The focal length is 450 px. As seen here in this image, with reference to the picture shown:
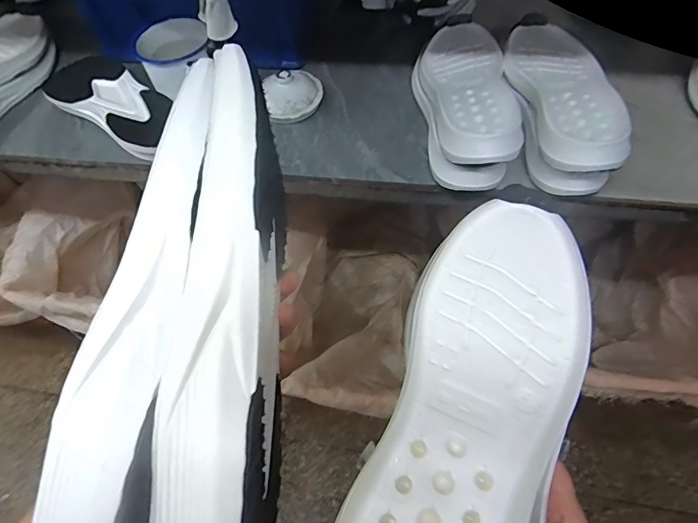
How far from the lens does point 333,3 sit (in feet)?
2.529

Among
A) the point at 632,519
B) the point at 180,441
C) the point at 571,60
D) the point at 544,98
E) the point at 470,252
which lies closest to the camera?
the point at 180,441

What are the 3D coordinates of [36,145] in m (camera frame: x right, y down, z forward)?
(-0.461, -0.172, 0.666)

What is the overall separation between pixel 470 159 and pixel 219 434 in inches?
15.74

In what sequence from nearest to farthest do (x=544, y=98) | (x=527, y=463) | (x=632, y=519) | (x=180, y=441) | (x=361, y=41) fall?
1. (x=180, y=441)
2. (x=527, y=463)
3. (x=544, y=98)
4. (x=361, y=41)
5. (x=632, y=519)

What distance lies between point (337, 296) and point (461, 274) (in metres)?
0.949

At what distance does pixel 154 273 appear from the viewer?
207mm

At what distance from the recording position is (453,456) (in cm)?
25.5

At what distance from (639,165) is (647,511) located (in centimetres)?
106.4

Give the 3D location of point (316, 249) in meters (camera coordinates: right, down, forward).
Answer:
(-0.073, -0.027, 1.021)

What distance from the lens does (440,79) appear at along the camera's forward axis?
0.605 m

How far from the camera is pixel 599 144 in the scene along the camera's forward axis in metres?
0.484

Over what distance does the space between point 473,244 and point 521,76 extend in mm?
386

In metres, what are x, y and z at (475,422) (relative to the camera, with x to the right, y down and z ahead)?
(0.074, 0.095, 0.265)

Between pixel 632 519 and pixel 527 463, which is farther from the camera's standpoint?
pixel 632 519

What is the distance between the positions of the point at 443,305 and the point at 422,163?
0.325m

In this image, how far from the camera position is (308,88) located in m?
0.641

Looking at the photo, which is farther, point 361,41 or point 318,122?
point 361,41

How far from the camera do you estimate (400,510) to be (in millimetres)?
244

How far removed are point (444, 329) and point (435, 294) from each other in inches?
0.97

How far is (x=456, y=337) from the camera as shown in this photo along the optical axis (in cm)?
29.3

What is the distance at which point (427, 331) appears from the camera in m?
0.295

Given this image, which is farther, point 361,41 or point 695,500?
point 695,500
